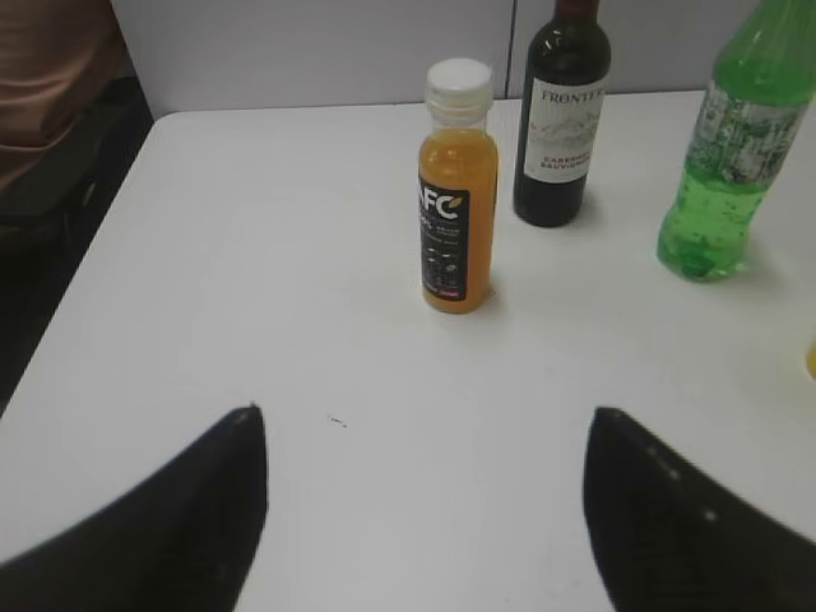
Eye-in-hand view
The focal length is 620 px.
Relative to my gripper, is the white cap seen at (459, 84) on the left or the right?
Right, as far as I can tell.
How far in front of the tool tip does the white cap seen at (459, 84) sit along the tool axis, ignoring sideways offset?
Looks like 26.5 centimetres.
